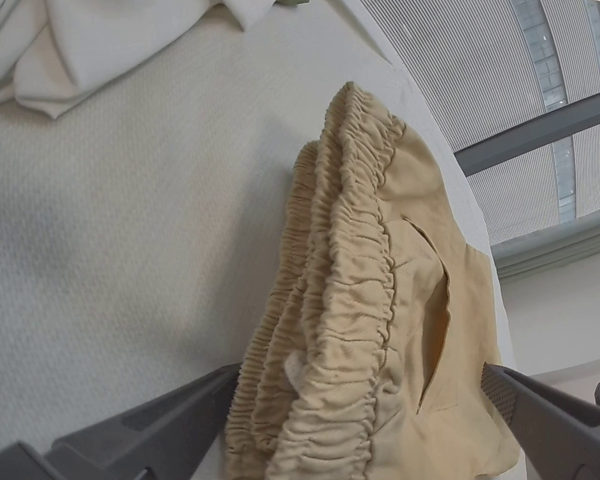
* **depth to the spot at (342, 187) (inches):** 3.1
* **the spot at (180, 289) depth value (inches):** 2.9
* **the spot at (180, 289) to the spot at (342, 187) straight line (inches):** 2.3
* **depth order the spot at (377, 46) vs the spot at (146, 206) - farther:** spot at (377, 46)
